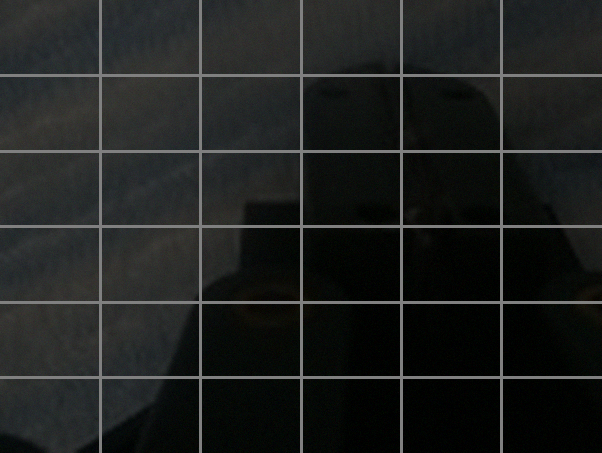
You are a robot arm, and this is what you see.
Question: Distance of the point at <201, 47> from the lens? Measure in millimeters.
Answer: 134

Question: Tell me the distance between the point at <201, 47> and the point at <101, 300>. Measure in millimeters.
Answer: 38

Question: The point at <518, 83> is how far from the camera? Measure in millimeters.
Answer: 130

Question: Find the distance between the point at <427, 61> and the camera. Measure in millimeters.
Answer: 128

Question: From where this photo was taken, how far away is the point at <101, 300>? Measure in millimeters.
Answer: 137

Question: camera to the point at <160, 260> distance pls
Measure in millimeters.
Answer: 136

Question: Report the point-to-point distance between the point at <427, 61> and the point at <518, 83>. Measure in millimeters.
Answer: 13

